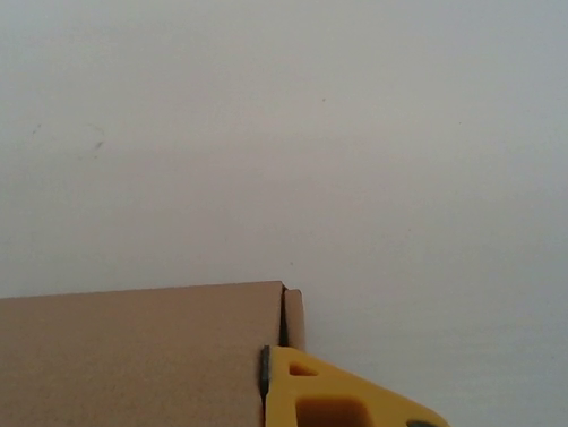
Estimate how far from the lens pixel (418, 399) is. Measure in cm. 16.4 cm
What depth would a depth sensor at the camera report for pixel (562, 205)? Measure in cm. 19.2 cm
What's the camera's distance to pixel (488, 90)? Measure in cm. 21.7 cm
